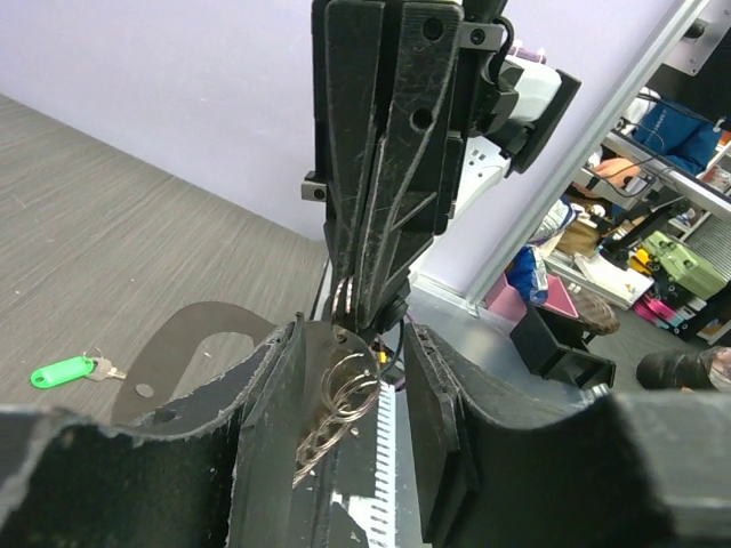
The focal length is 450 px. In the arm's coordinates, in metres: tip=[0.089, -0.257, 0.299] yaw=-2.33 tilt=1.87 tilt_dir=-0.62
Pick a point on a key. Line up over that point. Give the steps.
Key: at (105, 370)
Where the gripper would land: (341, 356)
Offset right in the picture ≈ -0.129 m
Offset up in the picture ≈ 0.199 m (measured in the arm's xy plane; from this camera angle, the point appears below the landing spot)
Picture right, in the arm's axes = (cos(yaw), sin(yaw)) = (cos(-2.33), sin(-2.33)) = (-0.688, -0.725)
Picture up, in the arm's axes = (-sin(yaw), cos(yaw)) = (0.725, -0.688)
Move = offset right × picture right + offset up × picture up = -0.129 × (-0.688, -0.725) + 0.199 × (0.725, -0.688) = (0.233, -0.043) m
New position = tip + move = (0.089, -0.257) + (0.233, -0.043) = (0.322, -0.300) m
Length of the move = √(0.233² + (-0.043)²) = 0.237 m
Lined up before moving (within 0.02 m)? 0.237 ≥ 0.02, so no
